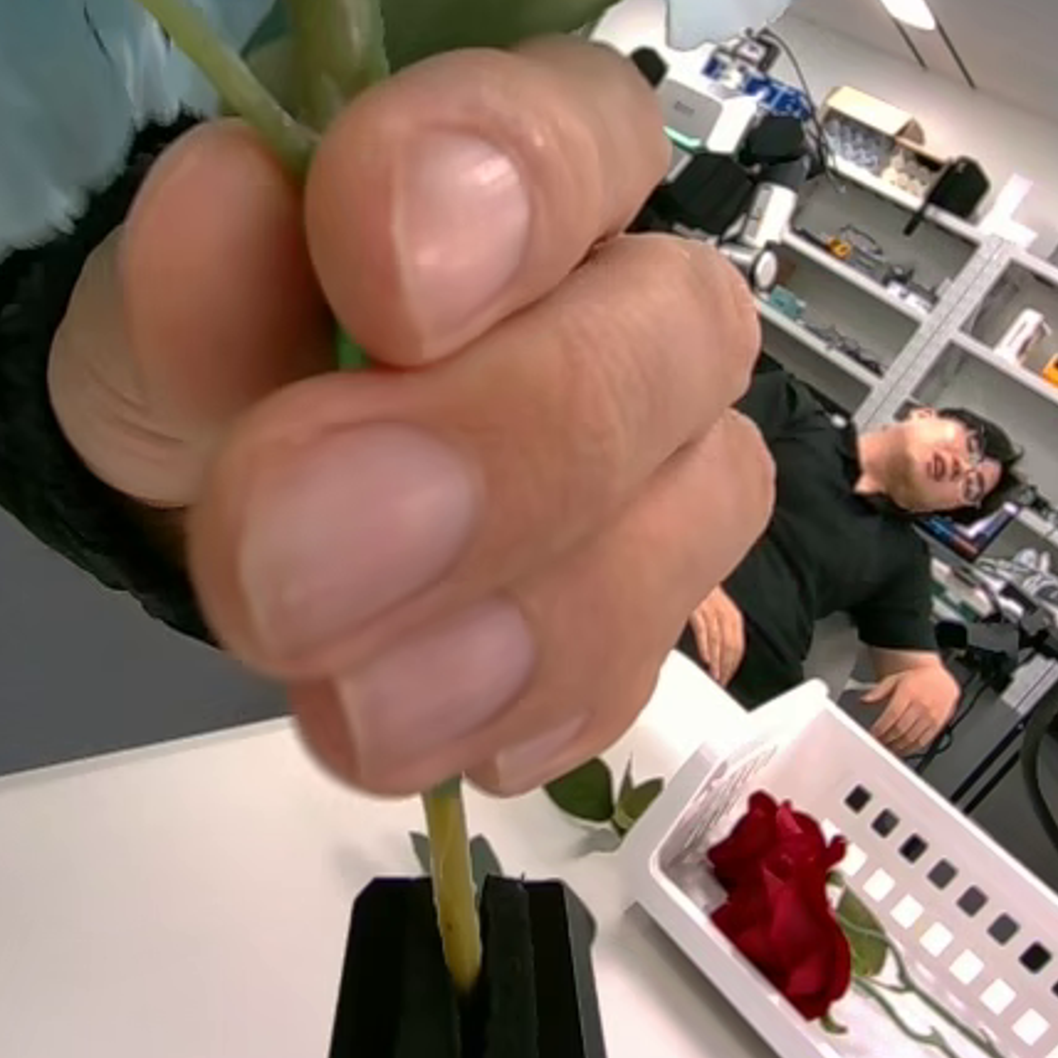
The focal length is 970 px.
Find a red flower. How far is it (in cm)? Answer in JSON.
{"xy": [779, 901], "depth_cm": 57.4}
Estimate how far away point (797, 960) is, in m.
0.549
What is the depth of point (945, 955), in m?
0.719
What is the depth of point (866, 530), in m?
1.461
